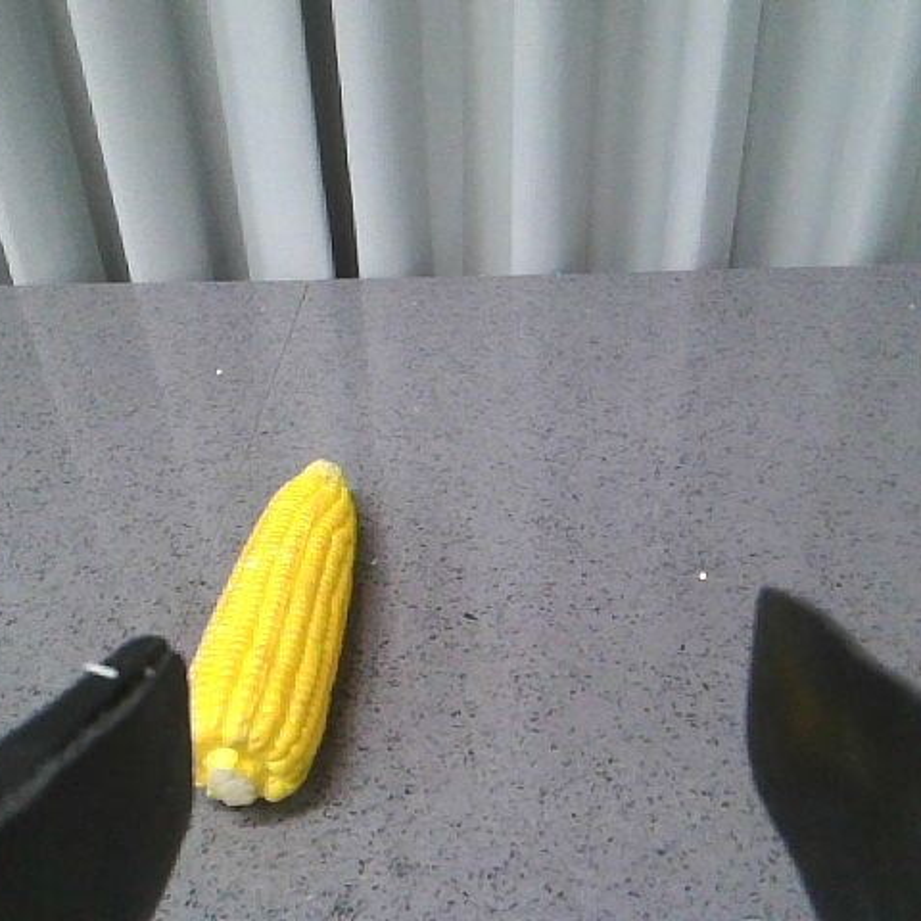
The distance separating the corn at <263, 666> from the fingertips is 22.2 centimetres.
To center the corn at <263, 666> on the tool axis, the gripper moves 7.0 centimetres to the left and 11.5 centimetres down.
